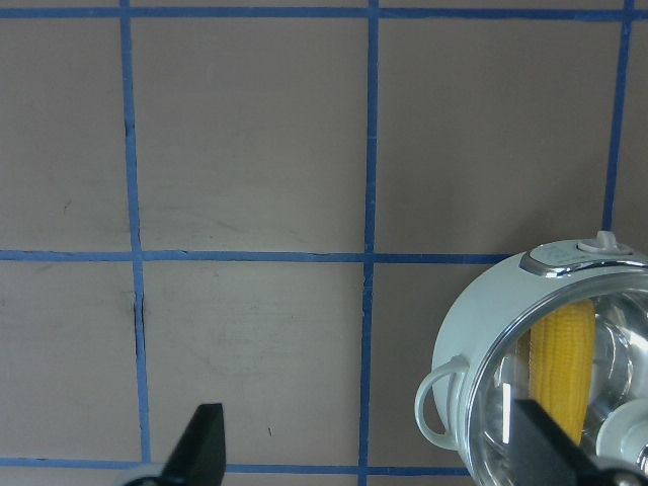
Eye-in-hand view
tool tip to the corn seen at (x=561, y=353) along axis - 0.230 meters
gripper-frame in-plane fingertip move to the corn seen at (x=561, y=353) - right 0.186 meters, down 0.060 meters
